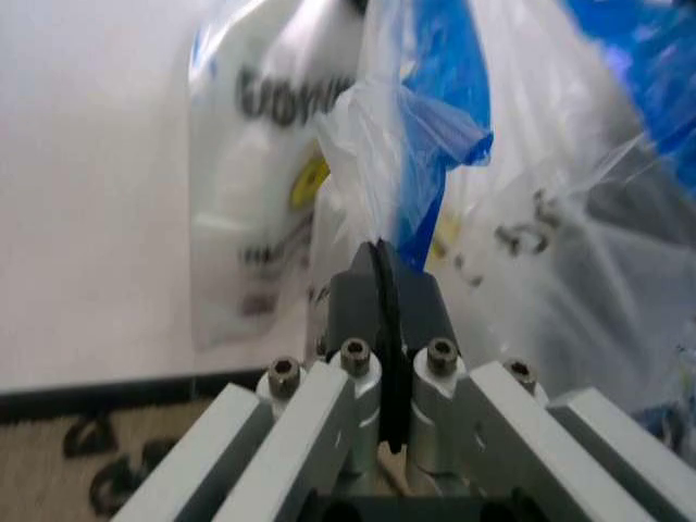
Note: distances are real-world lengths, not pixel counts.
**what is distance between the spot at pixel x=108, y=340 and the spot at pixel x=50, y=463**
15.1 centimetres

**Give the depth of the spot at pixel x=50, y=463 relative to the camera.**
48.3 centimetres

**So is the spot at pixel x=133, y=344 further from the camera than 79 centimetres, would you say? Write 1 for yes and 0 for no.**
0

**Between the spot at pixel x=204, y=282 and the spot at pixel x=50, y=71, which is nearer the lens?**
the spot at pixel x=50, y=71

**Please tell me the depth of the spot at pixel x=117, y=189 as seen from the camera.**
38.1 centimetres

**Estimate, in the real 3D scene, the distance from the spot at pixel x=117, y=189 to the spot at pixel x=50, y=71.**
9.9 centimetres

